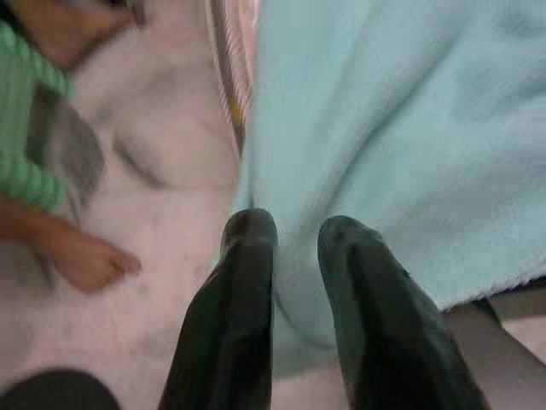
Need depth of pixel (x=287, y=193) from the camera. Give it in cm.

11.5 centimeters

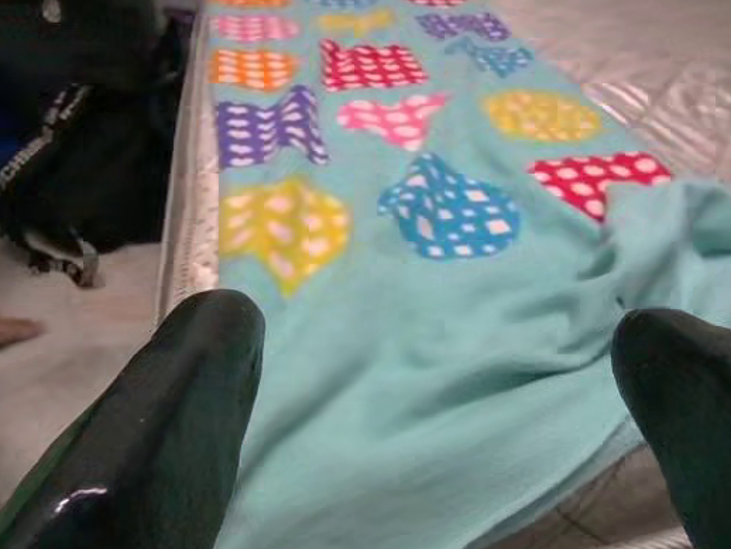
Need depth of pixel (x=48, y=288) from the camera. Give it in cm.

102.2 centimeters

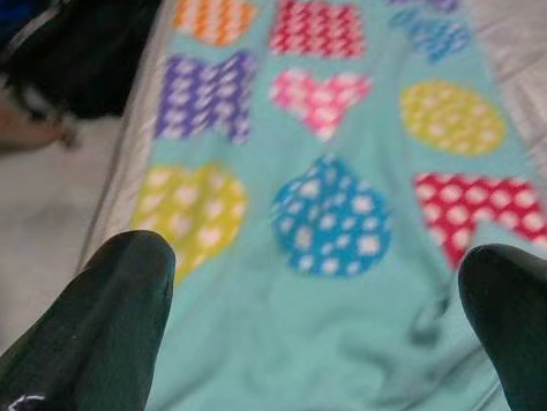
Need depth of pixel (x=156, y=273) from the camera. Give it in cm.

9.0 centimeters

